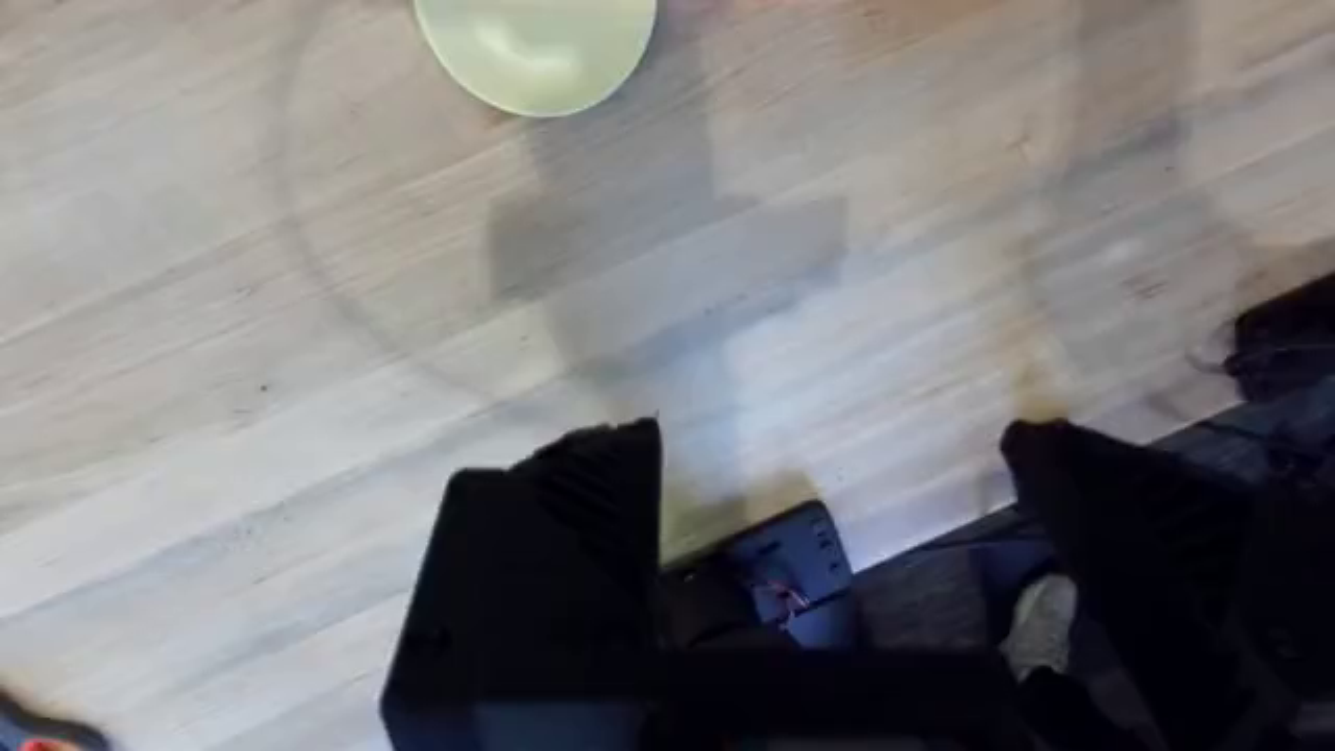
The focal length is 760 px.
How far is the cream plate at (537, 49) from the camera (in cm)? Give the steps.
Physical span ≈ 10.0 cm
Edge pixels: (437, 59), (641, 59)
Span in the image = 641 - 437 = 204 px
Depth = focal length * physical span / span in the image = 760 * 10.0 / 204 = 37.3 cm
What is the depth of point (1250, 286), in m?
0.49
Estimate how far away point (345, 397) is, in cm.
42.8
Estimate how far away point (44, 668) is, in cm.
46.1
